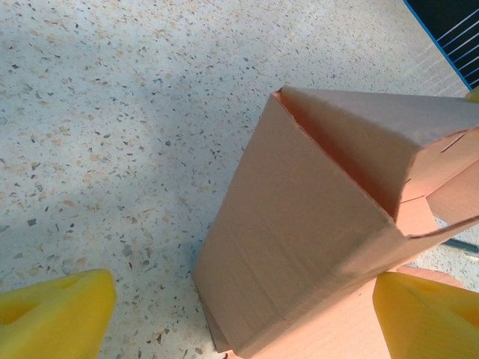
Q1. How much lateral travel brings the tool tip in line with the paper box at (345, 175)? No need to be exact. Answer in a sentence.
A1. It comes to 22 millimeters to the right.

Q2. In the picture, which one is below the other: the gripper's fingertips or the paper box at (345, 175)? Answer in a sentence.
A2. In the picture, the gripper's fingertips are below the paper box at (345, 175).

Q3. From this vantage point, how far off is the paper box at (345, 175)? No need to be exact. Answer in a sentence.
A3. The paper box at (345, 175) sits about 63 millimeters away.

